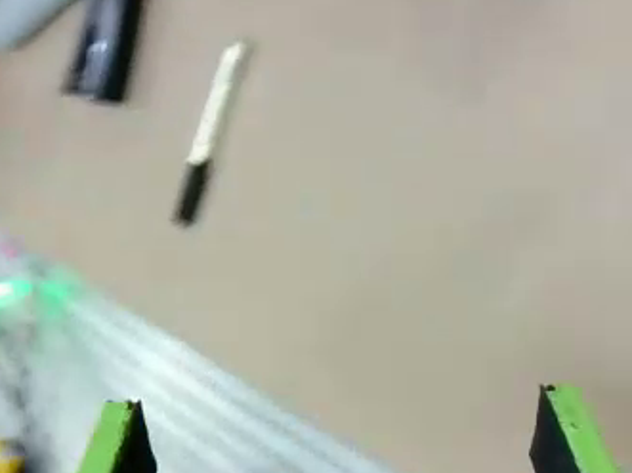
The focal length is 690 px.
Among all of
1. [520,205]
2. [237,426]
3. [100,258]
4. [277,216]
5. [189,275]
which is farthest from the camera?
[237,426]

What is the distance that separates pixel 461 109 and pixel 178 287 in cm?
26.0

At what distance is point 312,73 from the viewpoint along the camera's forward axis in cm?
43.4

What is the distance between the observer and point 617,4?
0.313m

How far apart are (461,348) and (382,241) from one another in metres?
0.078

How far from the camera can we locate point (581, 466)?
109mm

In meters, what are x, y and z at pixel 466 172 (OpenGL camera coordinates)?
(0.082, 0.035, -0.371)

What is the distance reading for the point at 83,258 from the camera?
60.2 centimetres

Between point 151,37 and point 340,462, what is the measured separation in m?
0.397

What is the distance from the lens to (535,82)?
13.51 inches

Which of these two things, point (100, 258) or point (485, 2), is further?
point (100, 258)

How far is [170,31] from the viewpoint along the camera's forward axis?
520 mm

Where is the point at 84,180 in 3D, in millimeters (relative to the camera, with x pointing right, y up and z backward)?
(-207, 51, -598)

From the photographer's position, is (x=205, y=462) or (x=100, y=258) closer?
(x=100, y=258)

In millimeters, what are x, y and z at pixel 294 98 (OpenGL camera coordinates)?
(-13, 90, -443)

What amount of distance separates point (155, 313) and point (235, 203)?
12.6 cm

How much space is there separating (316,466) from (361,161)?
12.83 inches

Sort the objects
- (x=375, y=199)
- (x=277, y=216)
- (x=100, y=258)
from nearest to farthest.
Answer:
(x=375, y=199), (x=277, y=216), (x=100, y=258)

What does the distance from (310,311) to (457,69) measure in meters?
0.177

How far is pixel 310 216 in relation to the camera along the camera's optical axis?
0.439m

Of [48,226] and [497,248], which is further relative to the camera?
[48,226]

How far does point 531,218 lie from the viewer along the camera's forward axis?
0.348 m

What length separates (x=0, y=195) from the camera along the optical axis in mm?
703
